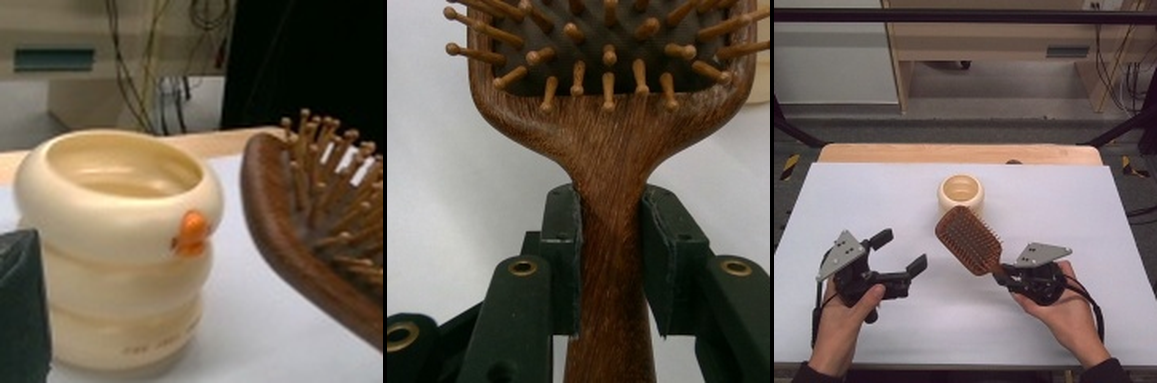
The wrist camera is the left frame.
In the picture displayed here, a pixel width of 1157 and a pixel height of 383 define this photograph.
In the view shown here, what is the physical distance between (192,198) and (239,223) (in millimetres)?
197

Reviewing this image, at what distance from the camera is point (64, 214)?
267 mm

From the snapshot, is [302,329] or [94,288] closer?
[94,288]

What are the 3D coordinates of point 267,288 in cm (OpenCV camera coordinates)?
(5.1, 6.6, 39.7)

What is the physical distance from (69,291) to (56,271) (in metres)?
0.01

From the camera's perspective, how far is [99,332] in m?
0.29

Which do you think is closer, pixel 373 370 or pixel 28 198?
pixel 28 198

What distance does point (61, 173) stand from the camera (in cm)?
30.5

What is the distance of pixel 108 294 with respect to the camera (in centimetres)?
28.0

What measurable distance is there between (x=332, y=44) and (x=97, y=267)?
1.40 metres

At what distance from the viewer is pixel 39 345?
9.3 centimetres

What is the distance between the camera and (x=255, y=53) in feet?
5.02

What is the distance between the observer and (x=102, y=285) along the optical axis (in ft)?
0.92

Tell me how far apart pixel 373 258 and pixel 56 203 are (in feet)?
0.49

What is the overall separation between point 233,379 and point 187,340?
33mm

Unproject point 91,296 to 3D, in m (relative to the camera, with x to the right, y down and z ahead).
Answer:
(-0.046, 0.049, 0.281)

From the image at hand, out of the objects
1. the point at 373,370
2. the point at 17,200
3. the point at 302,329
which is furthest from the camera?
the point at 302,329

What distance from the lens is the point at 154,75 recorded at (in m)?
1.77

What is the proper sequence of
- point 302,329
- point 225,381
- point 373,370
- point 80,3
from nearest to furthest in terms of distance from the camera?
point 225,381
point 373,370
point 302,329
point 80,3

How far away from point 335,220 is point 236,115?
1.46 metres

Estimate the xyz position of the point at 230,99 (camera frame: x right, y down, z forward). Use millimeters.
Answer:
(110, -245, 1605)

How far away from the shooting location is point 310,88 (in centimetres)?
158.2
